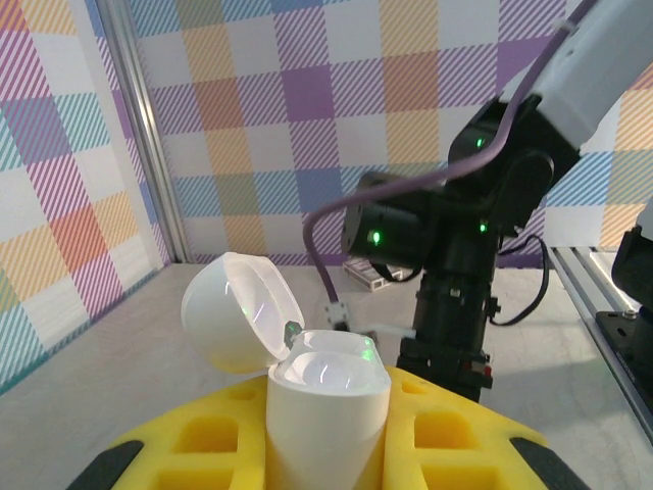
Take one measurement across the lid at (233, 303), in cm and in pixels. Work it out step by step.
Physical size ≈ 2.0 cm
Opposite edges: (210, 264), (270, 364)
Apparent size = √((270 − 210)² + (364 − 264)²) = 117 px
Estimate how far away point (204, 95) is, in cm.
75.0
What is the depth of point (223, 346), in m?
0.065
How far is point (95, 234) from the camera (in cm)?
69.2
